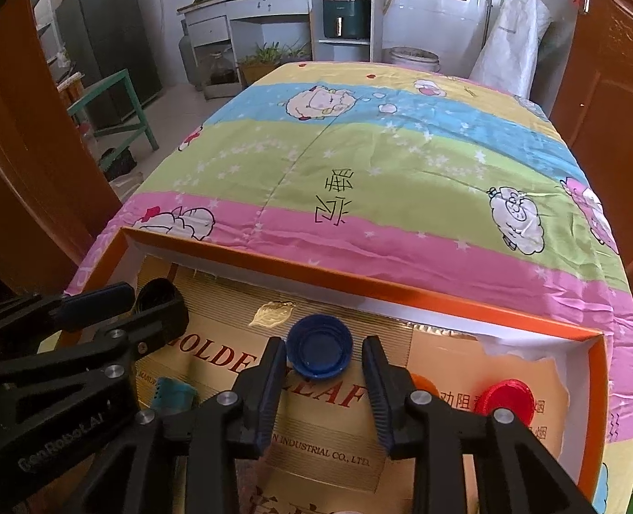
Let me know the depth of the striped cartoon quilt seen at 375,173. Roughly is fine. Reply in plain English.
Looks like 0.21 meters.
Range to the box seen at 329,273? Roughly is fine. Reply in plain English.
Roughly 0.12 meters.
Is the distance from the camera to the blue cap seen at 320,345 smaller than the distance from the camera to the point at 345,31?
yes
